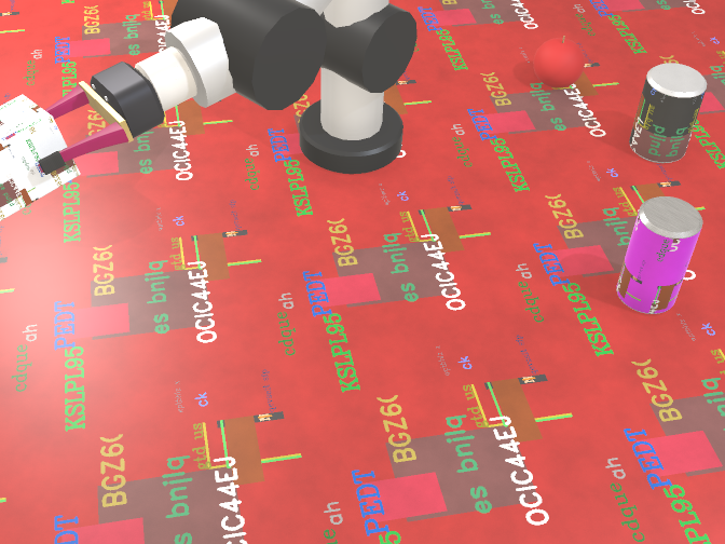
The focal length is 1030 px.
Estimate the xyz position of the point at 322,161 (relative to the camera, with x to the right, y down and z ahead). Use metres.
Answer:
(-0.051, -0.140, 1.301)

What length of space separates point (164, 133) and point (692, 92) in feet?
2.214

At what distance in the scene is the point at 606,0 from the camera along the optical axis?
1.647 metres

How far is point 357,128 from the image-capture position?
50.73 inches

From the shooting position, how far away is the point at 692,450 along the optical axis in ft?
3.335

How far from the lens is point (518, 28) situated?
1.577 metres

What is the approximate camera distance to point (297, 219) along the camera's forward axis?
124.1cm

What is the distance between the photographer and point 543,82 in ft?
4.759

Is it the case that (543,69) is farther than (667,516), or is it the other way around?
(543,69)

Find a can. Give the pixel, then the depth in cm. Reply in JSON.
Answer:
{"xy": [667, 112], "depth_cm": 128.9}

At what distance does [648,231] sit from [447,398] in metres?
0.274

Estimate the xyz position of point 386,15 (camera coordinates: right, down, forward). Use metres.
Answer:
(0.028, -0.294, 1.178)

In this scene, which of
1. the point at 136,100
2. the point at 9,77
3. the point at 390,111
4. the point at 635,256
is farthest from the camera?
the point at 9,77

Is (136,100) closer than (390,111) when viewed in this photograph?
Yes

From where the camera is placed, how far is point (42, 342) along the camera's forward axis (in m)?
1.084

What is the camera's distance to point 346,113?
4.176ft

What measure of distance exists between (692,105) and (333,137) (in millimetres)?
448

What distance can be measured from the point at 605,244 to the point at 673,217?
155 millimetres
